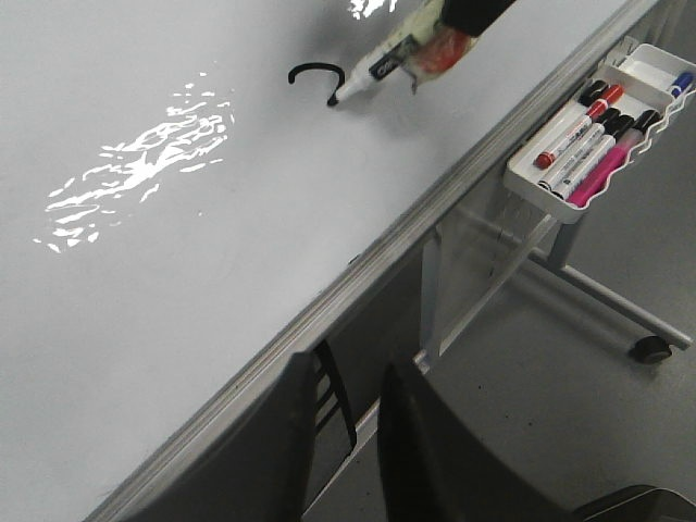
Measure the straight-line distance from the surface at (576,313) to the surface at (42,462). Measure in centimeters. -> 113.8 cm
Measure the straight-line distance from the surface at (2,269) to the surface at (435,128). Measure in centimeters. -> 23.8 cm
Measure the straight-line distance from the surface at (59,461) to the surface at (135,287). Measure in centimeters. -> 7.9 cm
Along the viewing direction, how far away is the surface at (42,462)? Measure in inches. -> The depth is 9.0 in.
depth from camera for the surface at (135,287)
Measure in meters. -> Close to 0.244 m.
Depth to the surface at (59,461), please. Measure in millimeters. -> It's 233 mm away.
